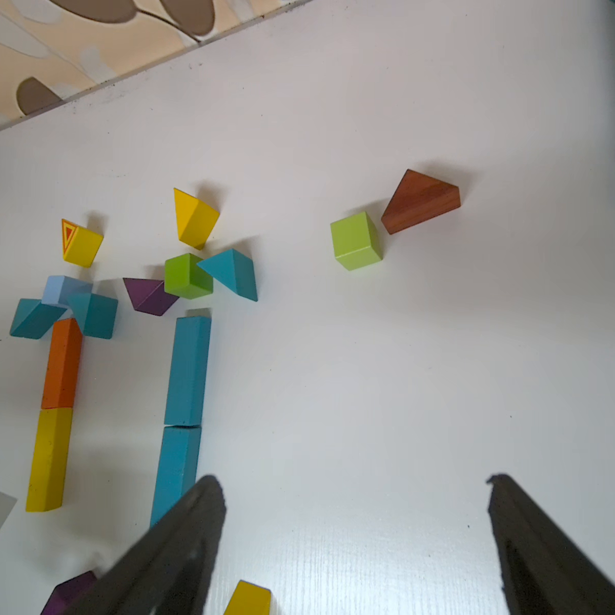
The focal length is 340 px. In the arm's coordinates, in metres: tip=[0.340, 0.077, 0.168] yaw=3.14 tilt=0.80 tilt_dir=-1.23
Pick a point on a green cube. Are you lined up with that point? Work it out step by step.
Green cube: pixel (354, 231)
Where the gripper would land if lowered straight down: (427, 444)
Error right in the picture ≈ -0.043 m
Error up in the picture ≈ 0.145 m
Picture right, in the arm's axes = (cos(yaw), sin(yaw)) = (cos(3.14), sin(3.14)) = (-1.000, 0.002)
Picture up, in the arm's axes = (-sin(yaw), cos(yaw)) = (-0.002, -1.000)
Move = error right · picture right + error up · picture up = -0.043 · (-1.000, 0.002) + 0.145 · (-0.002, -1.000) = (0.043, -0.145) m
Target = tip + move = (0.340, 0.077) + (0.043, -0.145) = (0.383, -0.068) m
Length of the move = √(0.043² + (-0.145)²) = 0.151 m
Lined up (within 0.02 m)? 0.151 ≥ 0.02, so no
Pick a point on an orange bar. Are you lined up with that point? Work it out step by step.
Orange bar: pixel (67, 336)
Where the gripper would land if lowered straight down: (427, 444)
Error right in the picture ≈ -0.377 m
Error up in the picture ≈ 0.090 m
Picture right, in the arm's axes = (cos(yaw), sin(yaw)) = (cos(3.14), sin(3.14)) = (-1.000, 0.002)
Picture up, in the arm's axes = (-sin(yaw), cos(yaw)) = (-0.002, -1.000)
Move = error right · picture right + error up · picture up = -0.377 · (-1.000, 0.002) + 0.090 · (-0.002, -1.000) = (0.377, -0.091) m
Target = tip + move = (0.340, 0.077) + (0.377, -0.091) = (0.717, -0.014) m
Length of the move = √(0.377² + (-0.091)²) = 0.388 m
Lined up (within 0.02 m)? 0.388 ≥ 0.02, so no
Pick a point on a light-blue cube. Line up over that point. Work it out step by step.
Light-blue cube: pixel (60, 287)
Where the gripper would land if lowered straight down: (427, 444)
Error right in the picture ≈ -0.380 m
Error up in the picture ≈ 0.138 m
Picture right, in the arm's axes = (cos(yaw), sin(yaw)) = (cos(3.14), sin(3.14)) = (-1.000, 0.002)
Picture up, in the arm's axes = (-sin(yaw), cos(yaw)) = (-0.002, -1.000)
Move = error right · picture right + error up · picture up = -0.380 · (-1.000, 0.002) + 0.138 · (-0.002, -1.000) = (0.380, -0.139) m
Target = tip + move = (0.340, 0.077) + (0.380, -0.139) = (0.720, -0.062) m
Length of the move = √(0.380² + (-0.139)²) = 0.405 m
Already lined up (within 0.02 m)? 0.405 ≥ 0.02, so no
